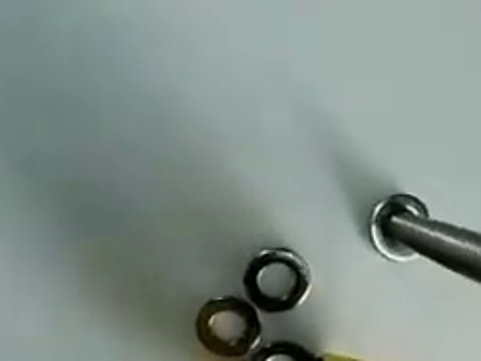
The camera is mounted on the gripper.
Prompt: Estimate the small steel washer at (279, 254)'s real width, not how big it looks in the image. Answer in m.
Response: roughly 0.019 m

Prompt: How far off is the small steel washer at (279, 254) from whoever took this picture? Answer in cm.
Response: roughly 11.9 cm

